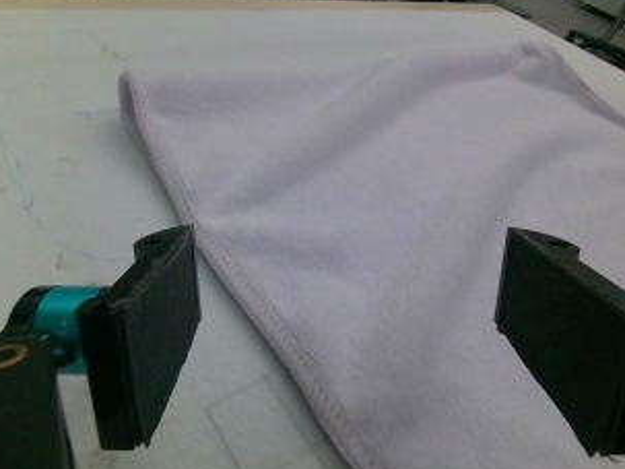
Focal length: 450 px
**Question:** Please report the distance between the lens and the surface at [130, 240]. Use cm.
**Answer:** ~15.8 centimetres

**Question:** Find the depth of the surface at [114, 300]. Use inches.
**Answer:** ~2.6 inches

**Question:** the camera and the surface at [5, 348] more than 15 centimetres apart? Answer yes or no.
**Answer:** no

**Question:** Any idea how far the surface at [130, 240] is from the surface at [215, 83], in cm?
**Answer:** ~12.5 centimetres

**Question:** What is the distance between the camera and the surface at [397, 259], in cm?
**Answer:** ~18.7 centimetres

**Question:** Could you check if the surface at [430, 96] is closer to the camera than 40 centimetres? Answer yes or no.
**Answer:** yes

